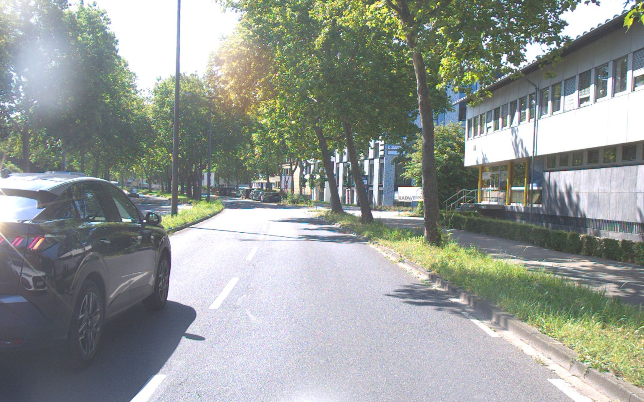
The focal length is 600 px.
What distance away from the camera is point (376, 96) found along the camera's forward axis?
2610 centimetres

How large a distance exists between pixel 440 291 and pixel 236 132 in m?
62.4

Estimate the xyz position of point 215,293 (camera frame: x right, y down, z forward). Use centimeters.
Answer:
(-167, 138, 942)

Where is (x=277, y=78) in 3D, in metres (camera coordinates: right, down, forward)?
(-2.43, -6.36, 32.50)

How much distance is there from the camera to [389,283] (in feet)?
35.8

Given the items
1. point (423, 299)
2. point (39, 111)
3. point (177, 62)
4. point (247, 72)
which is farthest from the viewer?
point (39, 111)

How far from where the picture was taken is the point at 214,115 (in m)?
71.1

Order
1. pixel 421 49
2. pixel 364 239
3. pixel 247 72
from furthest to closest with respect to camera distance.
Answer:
pixel 247 72
pixel 364 239
pixel 421 49

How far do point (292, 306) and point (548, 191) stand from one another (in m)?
26.9

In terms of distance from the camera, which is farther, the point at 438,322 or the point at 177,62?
the point at 177,62

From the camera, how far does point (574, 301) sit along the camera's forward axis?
8481mm

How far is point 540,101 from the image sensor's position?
32505 mm

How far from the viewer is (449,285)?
10244mm

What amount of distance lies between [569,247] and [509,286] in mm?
10651

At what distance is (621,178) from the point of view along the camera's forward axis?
977 inches

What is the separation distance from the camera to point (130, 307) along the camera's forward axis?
640cm

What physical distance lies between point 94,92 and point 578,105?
35615 millimetres

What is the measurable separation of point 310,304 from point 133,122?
64.7 m

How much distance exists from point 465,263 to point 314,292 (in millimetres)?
4415

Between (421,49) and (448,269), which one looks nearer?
(448,269)

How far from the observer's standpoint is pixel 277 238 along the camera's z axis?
20994 mm

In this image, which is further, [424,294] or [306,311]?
[424,294]

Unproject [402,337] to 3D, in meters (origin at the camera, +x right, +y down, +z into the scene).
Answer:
(0.91, 1.47, 6.77)
